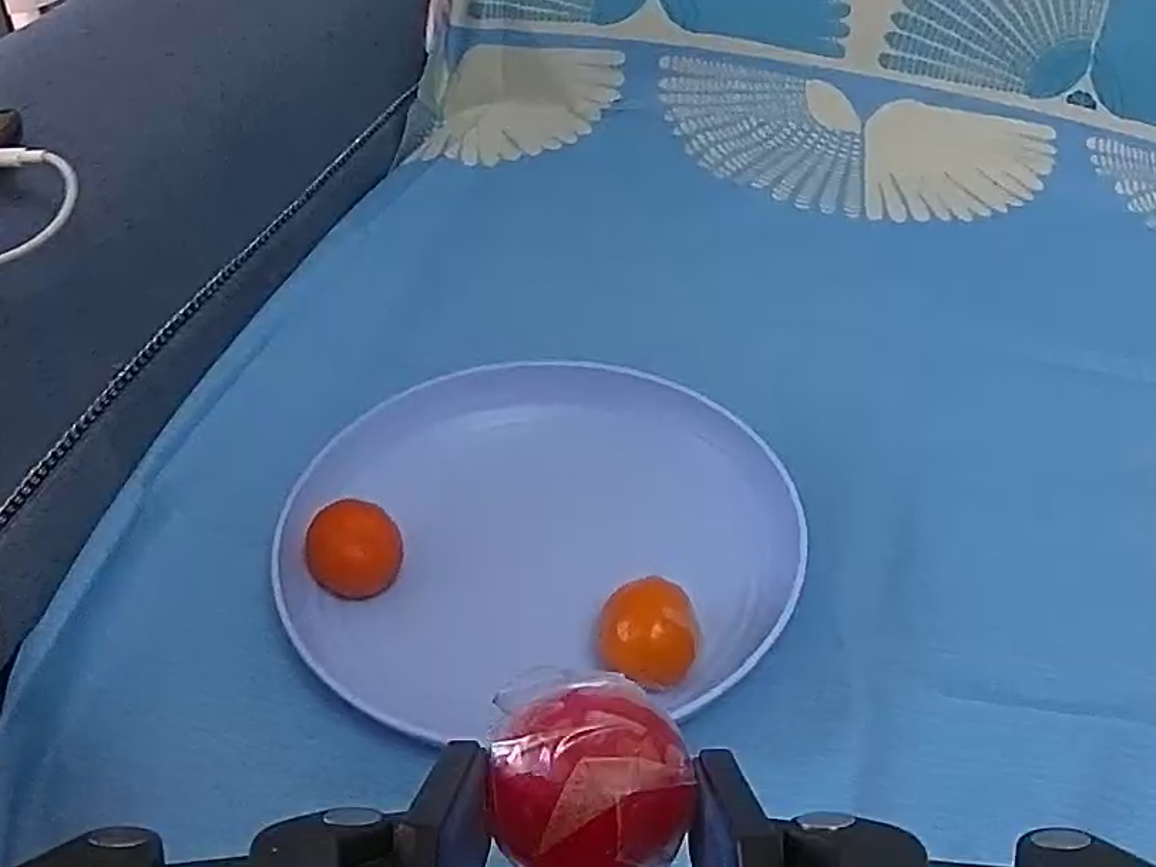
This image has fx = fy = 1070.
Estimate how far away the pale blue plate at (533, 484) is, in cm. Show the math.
Physical size ≈ 20.5 cm
Opposite edges: (272, 572), (805, 520)
Size in the image = √((805 − 272)² + (572 − 520)²) = 536 px
Depth = focal length × physical size ÷ size in the image = 1070 × 20.5 ÷ 536 = 40.9 cm
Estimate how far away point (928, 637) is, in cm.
38.8
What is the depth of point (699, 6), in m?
0.686
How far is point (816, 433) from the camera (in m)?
0.475
